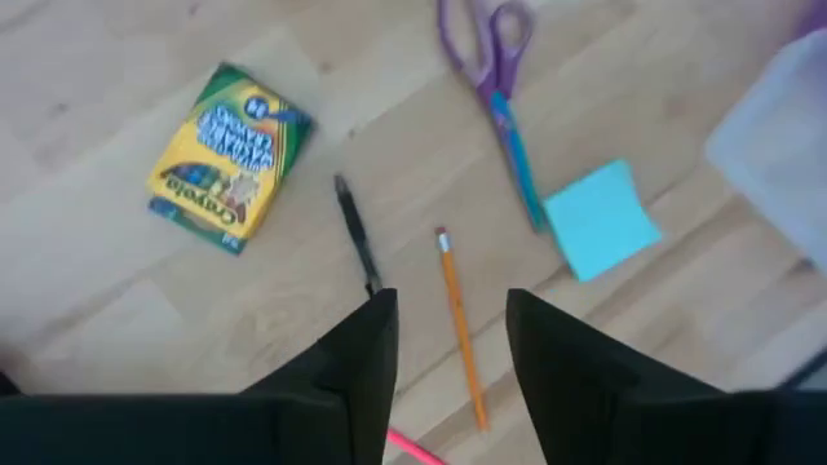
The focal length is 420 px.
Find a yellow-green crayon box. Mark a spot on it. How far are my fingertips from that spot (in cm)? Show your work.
Where the fingertips would meet: at (455, 309), depth ≈ 11.0 cm
Yellow-green crayon box: at (225, 163), depth ≈ 28.0 cm
Forward = object depth - fingertip depth = 28.0 - 11.0 = 17.0 cm
Right of the fingertips ≈ -13.9 cm
Down from the fingertips ≈ -6.8 cm
Straight-line distance = √(forward² + right² + down²) = √(17.0² + (-13.9)² + (-6.8)²) = 23.0 cm
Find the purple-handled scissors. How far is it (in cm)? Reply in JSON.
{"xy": [492, 76], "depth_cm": 32.2}
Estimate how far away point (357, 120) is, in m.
0.317
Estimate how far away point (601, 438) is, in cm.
6.3
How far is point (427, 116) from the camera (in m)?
0.325
